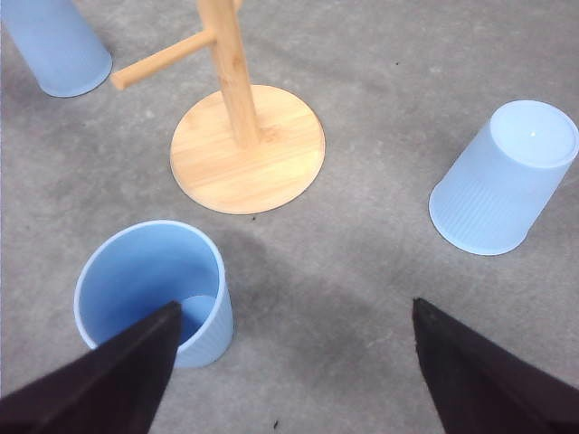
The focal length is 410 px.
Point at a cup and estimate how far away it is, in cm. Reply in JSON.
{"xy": [485, 205], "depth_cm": 29.8}
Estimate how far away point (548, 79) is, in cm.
43.1
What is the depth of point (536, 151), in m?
0.26
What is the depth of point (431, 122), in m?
0.41
